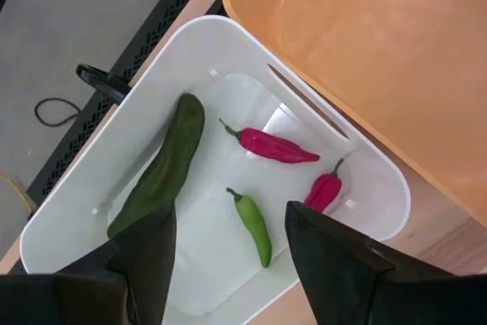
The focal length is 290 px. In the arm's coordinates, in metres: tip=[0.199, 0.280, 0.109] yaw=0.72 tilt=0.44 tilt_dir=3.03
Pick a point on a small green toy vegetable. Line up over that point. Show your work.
Small green toy vegetable: at (248, 210)
Going straight down, the gripper lands at: (264, 187)
Gap right in the picture ≈ -0.011 m
Gap up in the picture ≈ -0.016 m
Picture right, in the arm's axes = (cos(yaw), sin(yaw)) = (cos(0.72), sin(0.72)) = (0.752, 0.659)
Picture up, in the arm's axes = (-sin(yaw), cos(yaw)) = (-0.659, 0.752)
Move = gap right × picture right + gap up × picture up = -0.011 × (0.752, 0.659) + (-0.016) × (-0.659, 0.752) = (0.002, -0.019) m
Target = tip + move = (0.199, 0.280) + (0.002, -0.019) = (0.201, 0.261) m
Length of the move = √(0.002² + (-0.019)²) = 0.019 m
Lined up before moving (within 0.02 m)? 0.019 < 0.02, so yes
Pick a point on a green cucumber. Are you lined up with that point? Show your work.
Green cucumber: at (153, 193)
Going straight down, the gripper lands at: (264, 187)
Gap right in the picture ≈ -0.073 m
Gap up in the picture ≈ -0.003 m
Picture right, in the arm's axes = (cos(yaw), sin(yaw)) = (cos(0.72), sin(0.72)) = (0.752, 0.659)
Picture up, in the arm's axes = (-sin(yaw), cos(yaw)) = (-0.659, 0.752)
Move = gap right × picture right + gap up × picture up = -0.073 × (0.752, 0.659) + (-0.003) × (-0.659, 0.752) = (-0.053, -0.050) m
Target = tip + move = (0.199, 0.280) + (-0.053, -0.050) = (0.146, 0.230) m
Length of the move = √((-0.053)² + (-0.050)²) = 0.073 m
Lined up (within 0.02 m)? 0.073 ≥ 0.02, so no
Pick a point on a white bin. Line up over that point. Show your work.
White bin: at (212, 63)
Going straight down, the gripper lands at: (264, 187)
Gap right in the picture ≈ -0.029 m
Gap up in the picture ≈ 0.082 m
Picture right, in the arm's axes = (cos(yaw), sin(yaw)) = (cos(0.72), sin(0.72)) = (0.752, 0.659)
Picture up, in the arm's axes = (-sin(yaw), cos(yaw)) = (-0.659, 0.752)
Move = gap right × picture right + gap up × picture up = -0.029 × (0.752, 0.659) + 0.082 × (-0.659, 0.752) = (-0.076, 0.043) m
Target = tip + move = (0.199, 0.280) + (-0.076, 0.043) = (0.123, 0.323) m
Length of the move = √((-0.076)² + 0.043²) = 0.087 m
Lined up before moving (within 0.02 m)? 0.087 ≥ 0.02, so no
